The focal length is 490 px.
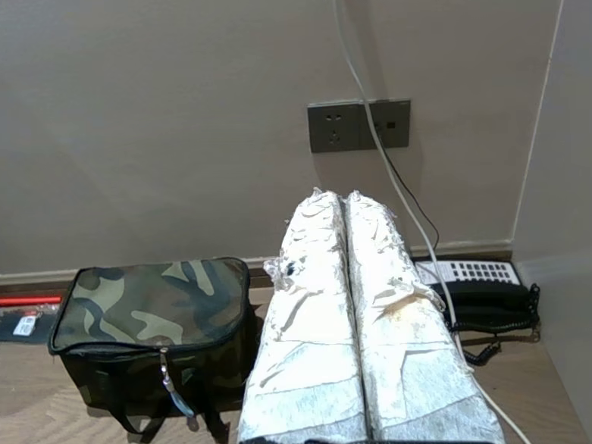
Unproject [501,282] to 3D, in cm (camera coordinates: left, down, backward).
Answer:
(-38.5, 11.3, -91.0)

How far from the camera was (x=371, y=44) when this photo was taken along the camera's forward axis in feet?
2.526

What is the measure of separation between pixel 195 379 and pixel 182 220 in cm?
33.0

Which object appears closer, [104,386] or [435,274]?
[104,386]

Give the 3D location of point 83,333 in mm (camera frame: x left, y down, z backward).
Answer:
(340, 177, -775)

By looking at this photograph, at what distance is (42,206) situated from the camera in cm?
95.6

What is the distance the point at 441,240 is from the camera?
100.1cm

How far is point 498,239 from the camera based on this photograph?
999mm

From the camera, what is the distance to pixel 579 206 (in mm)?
719

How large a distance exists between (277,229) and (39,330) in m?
0.546

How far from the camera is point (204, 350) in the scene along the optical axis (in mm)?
750

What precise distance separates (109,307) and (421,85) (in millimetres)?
633

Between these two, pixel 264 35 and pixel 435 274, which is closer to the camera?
pixel 264 35

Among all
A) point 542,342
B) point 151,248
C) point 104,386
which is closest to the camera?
point 104,386

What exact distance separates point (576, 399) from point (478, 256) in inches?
13.20

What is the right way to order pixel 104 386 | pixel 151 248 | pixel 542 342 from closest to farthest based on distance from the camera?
1. pixel 104 386
2. pixel 542 342
3. pixel 151 248

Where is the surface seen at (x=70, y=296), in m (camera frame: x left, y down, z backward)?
(0.385, 0.128, -0.831)

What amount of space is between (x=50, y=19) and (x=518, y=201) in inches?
34.29

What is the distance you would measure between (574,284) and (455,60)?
15.68 inches

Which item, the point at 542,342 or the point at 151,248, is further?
the point at 151,248

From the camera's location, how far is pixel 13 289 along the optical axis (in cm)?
108.3

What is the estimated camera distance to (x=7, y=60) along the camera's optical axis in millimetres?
788

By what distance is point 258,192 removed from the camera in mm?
931
